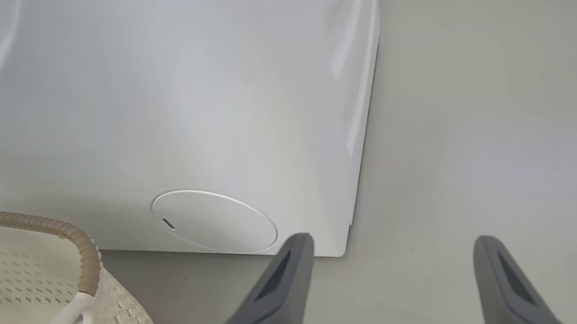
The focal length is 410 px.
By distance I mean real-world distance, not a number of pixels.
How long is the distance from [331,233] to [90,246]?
0.17 metres

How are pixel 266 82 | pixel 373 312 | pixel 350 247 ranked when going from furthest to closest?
pixel 350 247 → pixel 373 312 → pixel 266 82

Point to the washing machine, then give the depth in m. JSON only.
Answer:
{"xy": [99, 47], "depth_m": 0.230}

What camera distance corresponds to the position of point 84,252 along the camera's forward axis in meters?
0.30

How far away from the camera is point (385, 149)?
1.504ft

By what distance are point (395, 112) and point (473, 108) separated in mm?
98

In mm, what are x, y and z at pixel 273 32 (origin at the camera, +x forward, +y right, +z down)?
(201, -6, -62)

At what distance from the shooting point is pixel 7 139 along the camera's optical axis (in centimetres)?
31.5

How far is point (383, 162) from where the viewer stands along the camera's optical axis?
0.45 m

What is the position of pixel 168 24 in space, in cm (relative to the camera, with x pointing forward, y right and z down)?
(20.8, -5.5, -6.5)

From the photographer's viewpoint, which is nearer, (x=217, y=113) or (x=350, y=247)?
(x=217, y=113)

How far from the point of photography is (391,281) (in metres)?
0.36

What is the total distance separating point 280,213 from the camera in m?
0.32

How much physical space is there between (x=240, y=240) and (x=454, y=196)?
21.7 centimetres

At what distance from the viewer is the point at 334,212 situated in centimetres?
32.1

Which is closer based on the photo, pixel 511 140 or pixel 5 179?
pixel 5 179

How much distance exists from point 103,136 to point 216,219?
0.11 metres

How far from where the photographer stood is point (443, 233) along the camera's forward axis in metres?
0.37
